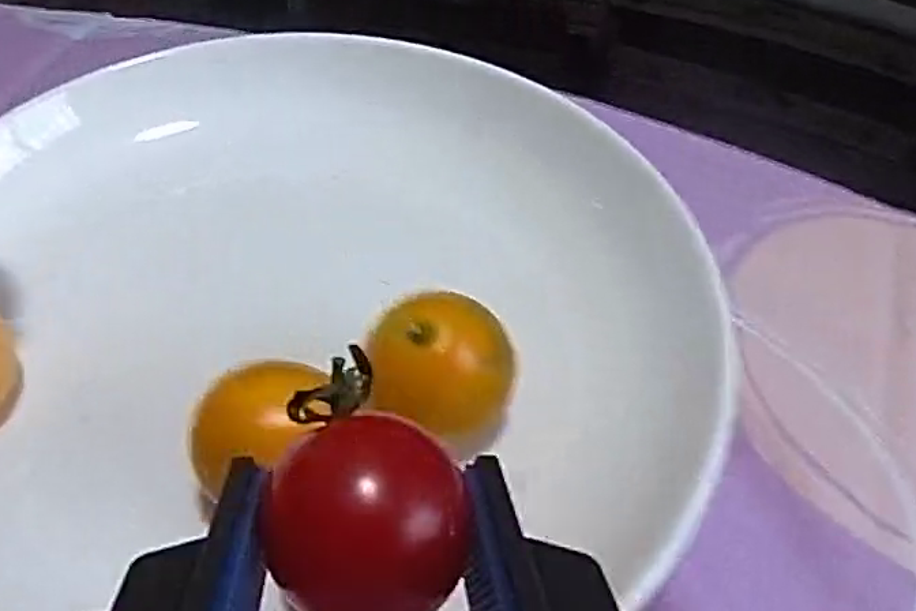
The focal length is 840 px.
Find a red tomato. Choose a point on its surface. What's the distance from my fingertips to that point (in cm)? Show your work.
Where the fingertips would meet: pixel (367, 509), depth ≈ 12.9 cm
Red tomato: pixel (370, 514), depth ≈ 10.2 cm
Forward = object depth - fingertip depth = 10.2 - 12.9 = -2.7 cm
Right of the fingertips ≈ 0.0 cm
Down from the fingertips ≈ -0.7 cm
Straight-line distance = √(forward² + right² + down²) = √((-2.7)² + 0.0² + (-0.7)²) = 2.8 cm
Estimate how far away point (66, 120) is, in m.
0.29
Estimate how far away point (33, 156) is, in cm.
28.5
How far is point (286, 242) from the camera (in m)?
0.28
